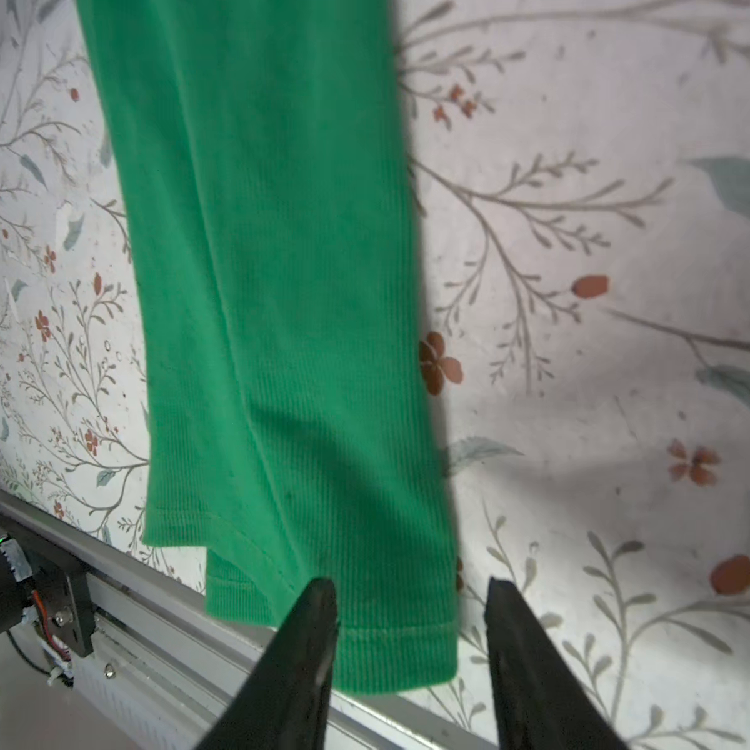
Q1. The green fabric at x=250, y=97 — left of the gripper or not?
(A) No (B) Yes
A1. (B) Yes

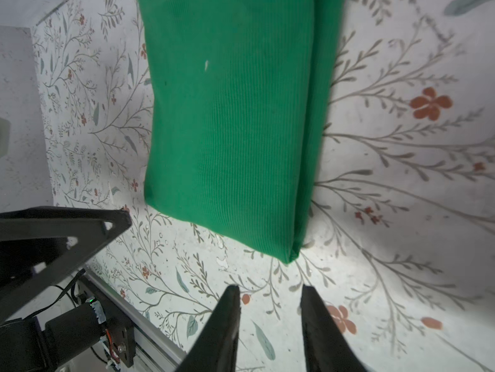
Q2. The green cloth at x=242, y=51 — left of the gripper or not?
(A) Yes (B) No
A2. (A) Yes

